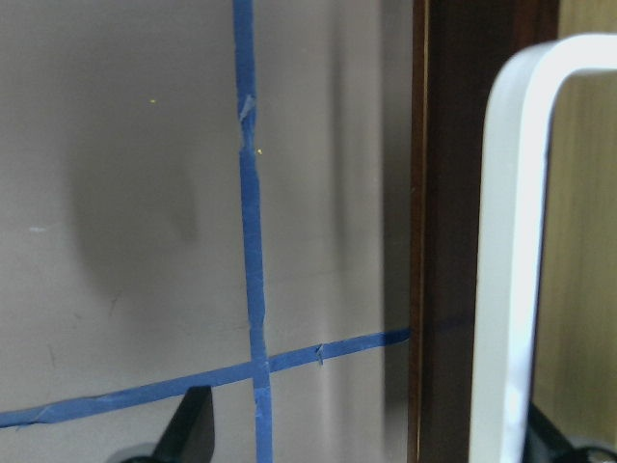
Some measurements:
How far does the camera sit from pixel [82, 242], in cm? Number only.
21.1
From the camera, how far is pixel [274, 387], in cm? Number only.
26.4
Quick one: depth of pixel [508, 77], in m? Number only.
0.151
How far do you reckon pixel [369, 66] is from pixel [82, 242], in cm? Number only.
17.7
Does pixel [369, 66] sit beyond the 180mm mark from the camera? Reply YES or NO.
YES.
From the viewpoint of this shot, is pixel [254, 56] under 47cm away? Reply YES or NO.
YES.
